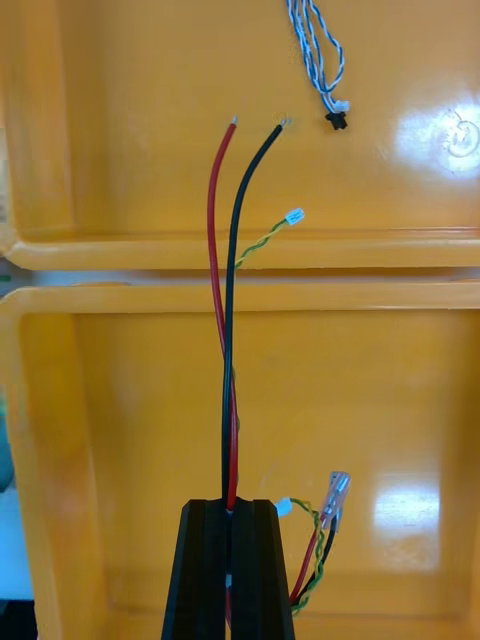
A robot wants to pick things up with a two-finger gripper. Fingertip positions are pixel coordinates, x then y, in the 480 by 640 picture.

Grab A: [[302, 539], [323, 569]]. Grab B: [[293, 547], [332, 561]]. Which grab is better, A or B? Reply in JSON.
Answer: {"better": "B", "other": "blocked"}

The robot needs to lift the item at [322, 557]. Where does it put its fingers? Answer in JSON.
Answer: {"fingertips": [[284, 538], [347, 561]]}

